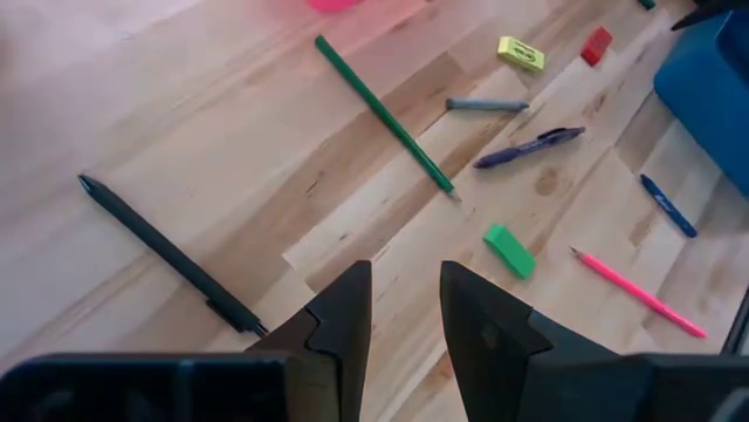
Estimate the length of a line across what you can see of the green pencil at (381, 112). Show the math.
Real span ≈ 17.2 cm
Opposite edges: (316, 38), (458, 198)
Apparent span = √((458 - 316)² + (198 - 38)²) = 214 px
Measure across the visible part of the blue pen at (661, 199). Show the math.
Real span ≈ 8.8 cm
Opposite edges: (640, 175), (694, 235)
Apparent span = √((694 - 640)² + (235 - 175)²) = 81 px
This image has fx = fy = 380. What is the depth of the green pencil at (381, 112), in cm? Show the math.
Depth = focal length × real span / apparent span = 380 × 17.2 / 214 = 30.5 cm
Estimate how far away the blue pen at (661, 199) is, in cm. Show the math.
Depth = focal length × real span / apparent span = 380 × 8.8 / 81 = 41.3 cm
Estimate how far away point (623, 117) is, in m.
0.41
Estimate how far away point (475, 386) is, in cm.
8.0
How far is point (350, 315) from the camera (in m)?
0.07
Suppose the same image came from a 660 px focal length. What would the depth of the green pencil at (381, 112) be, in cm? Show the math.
Depth = focal length × real span / apparent span = 660 × 17.2 / 214 = 53.0 cm
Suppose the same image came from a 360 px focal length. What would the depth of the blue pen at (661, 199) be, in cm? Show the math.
Depth = focal length × real span / apparent span = 360 × 8.8 / 81 = 39.1 cm
